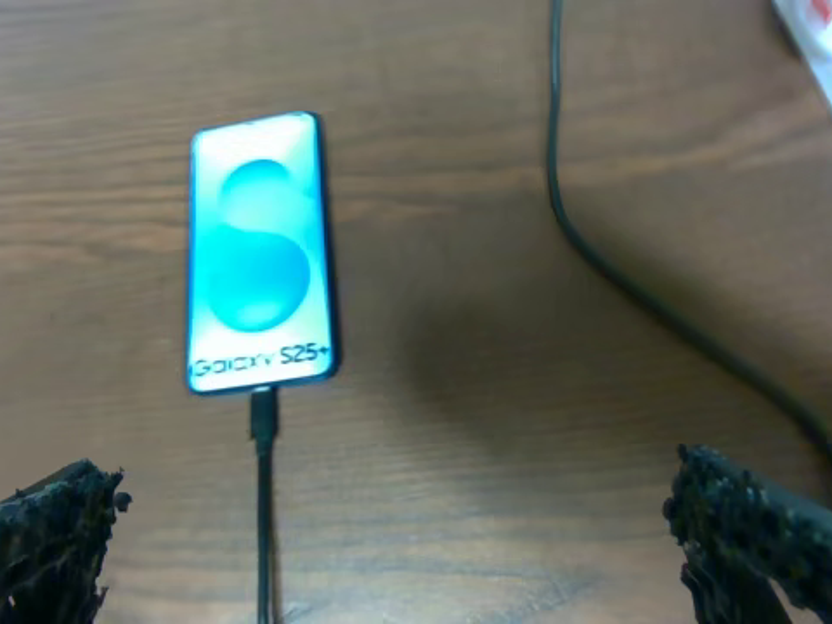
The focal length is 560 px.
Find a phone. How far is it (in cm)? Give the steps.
Pixel: (262, 318)
Edges: (189, 256), (331, 247)
Size in the image = sqrt((331 - 189)^2 + (256 - 247)^2) = 142 px
True size: about 7.6 cm
Depth = focal length * true size / size in the image = 560 * 7.6 / 142 = 30.0 cm
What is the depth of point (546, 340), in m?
0.27
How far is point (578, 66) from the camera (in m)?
0.32
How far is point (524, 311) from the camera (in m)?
0.27
